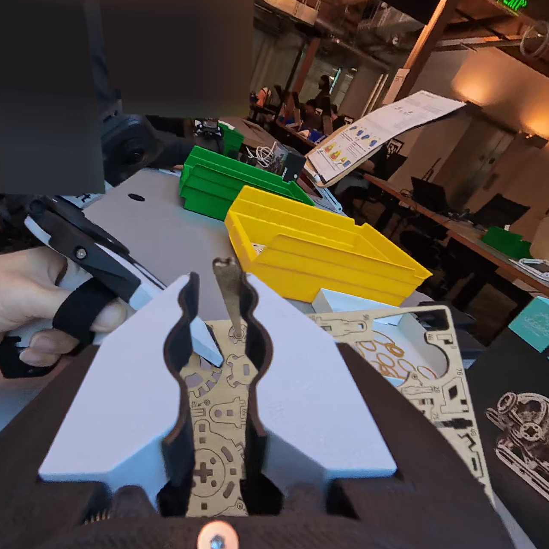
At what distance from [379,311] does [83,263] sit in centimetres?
16.8

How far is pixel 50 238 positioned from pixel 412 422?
0.202 meters

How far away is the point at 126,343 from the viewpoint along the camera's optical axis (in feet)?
0.290

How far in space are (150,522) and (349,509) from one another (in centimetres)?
3.3

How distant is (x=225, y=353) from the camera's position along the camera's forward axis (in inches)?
7.88

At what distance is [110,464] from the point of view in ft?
0.190

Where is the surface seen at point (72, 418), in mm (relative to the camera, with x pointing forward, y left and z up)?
(65, 43, -31)

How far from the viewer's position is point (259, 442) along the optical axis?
0.225ft

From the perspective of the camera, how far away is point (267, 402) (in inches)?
2.98

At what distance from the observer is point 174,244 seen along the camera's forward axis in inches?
22.33

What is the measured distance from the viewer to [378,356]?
0.204 m

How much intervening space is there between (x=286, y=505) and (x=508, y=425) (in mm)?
400

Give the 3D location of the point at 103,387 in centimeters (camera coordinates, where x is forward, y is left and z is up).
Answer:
(7.4, 4.0, -2.7)

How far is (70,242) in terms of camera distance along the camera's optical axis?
0.177 meters

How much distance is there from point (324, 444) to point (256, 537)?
24 millimetres

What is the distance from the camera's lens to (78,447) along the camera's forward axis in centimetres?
6.0

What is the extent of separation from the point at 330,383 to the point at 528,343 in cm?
37.4

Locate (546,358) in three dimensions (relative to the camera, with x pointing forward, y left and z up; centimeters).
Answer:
(35.6, -24.8, -8.1)
